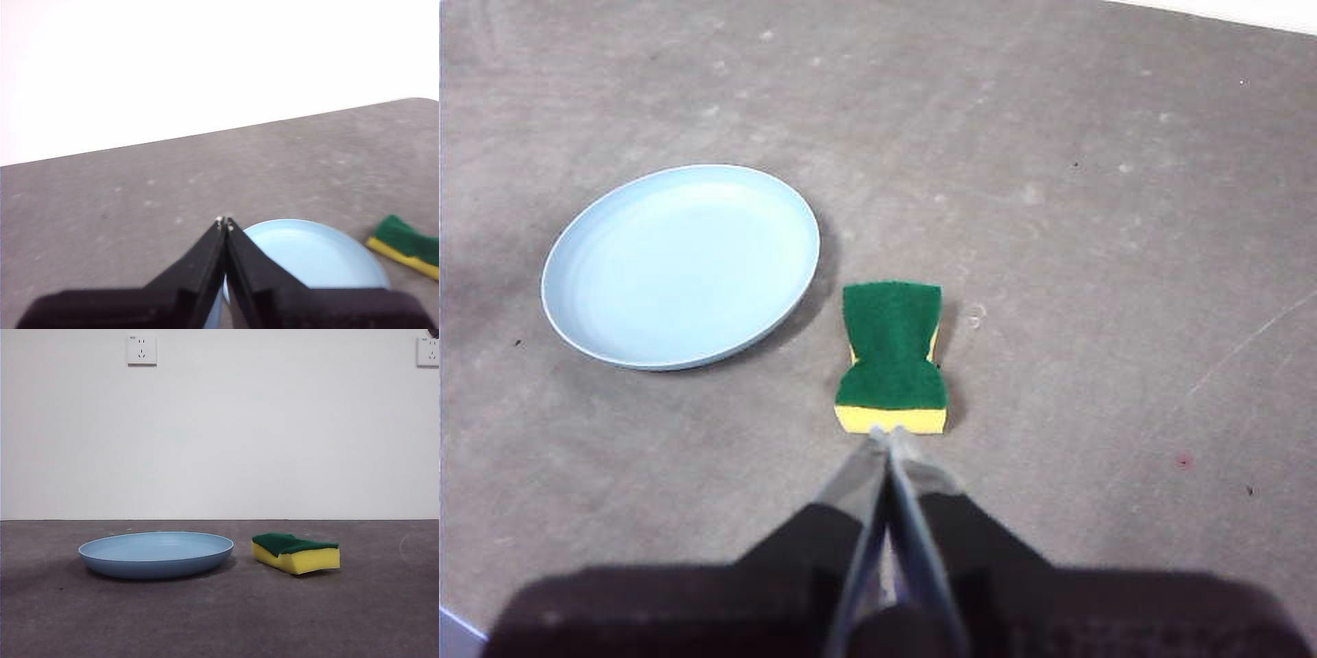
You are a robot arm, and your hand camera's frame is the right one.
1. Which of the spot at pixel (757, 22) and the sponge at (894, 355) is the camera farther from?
The spot at pixel (757, 22) is farther.
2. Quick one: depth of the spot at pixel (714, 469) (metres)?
Its depth is about 0.38 m.
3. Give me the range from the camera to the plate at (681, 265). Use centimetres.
Somewhere near 47 cm.
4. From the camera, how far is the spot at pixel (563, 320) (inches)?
17 in.
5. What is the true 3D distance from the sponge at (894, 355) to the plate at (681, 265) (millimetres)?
I'd say 197 mm.
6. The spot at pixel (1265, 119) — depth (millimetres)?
That's 554 mm.
